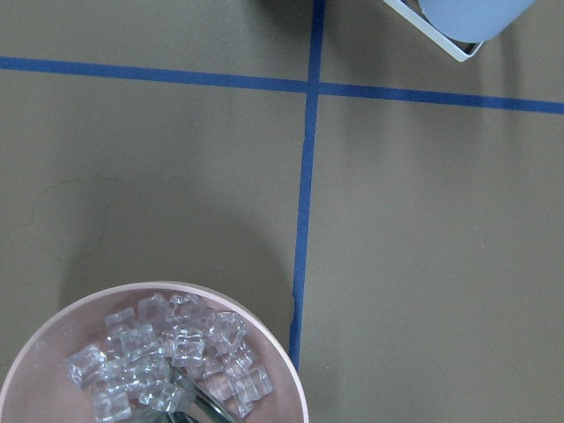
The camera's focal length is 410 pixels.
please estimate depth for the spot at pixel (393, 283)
367 millimeters.
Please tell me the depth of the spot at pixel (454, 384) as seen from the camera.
376 millimeters.
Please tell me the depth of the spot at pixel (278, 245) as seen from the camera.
358 millimeters.
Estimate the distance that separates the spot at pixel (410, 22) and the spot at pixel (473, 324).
277 millimeters.
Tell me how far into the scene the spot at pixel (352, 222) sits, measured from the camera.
361 millimeters.
